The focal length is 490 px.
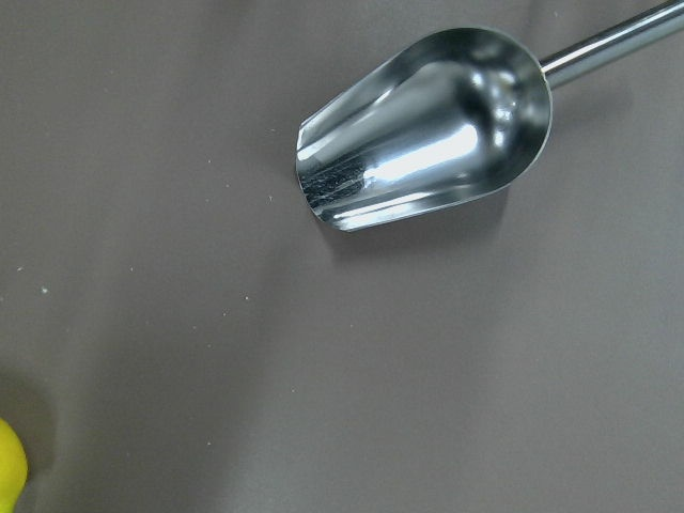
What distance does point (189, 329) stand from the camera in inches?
11.49

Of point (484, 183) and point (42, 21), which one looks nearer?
point (484, 183)

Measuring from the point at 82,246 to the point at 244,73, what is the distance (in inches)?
5.66

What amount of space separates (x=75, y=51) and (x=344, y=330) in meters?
0.239

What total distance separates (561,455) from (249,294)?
21.0 cm

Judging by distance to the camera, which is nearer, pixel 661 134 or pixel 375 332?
pixel 375 332

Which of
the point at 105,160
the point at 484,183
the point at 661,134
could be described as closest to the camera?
the point at 484,183

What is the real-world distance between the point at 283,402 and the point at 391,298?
3.49 inches

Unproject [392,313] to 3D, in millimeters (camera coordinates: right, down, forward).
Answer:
(30, 36, 299)

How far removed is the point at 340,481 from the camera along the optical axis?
0.287 m

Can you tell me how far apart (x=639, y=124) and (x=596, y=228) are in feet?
0.248

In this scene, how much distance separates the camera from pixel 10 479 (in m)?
0.247

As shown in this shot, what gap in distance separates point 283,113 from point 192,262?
0.107 meters

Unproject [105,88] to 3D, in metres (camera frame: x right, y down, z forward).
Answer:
(-0.146, -0.103, 0.304)

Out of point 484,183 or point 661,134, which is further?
point 661,134

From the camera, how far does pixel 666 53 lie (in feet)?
1.069

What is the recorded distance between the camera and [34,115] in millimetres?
300

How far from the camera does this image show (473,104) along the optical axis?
0.285 metres

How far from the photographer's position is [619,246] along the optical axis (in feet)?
1.019

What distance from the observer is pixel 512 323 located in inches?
11.90

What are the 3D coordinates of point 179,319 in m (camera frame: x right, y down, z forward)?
(-0.097, 0.038, 0.292)

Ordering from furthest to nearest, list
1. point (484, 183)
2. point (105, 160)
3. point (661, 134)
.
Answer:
point (661, 134)
point (105, 160)
point (484, 183)

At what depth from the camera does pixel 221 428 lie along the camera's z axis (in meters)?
0.287
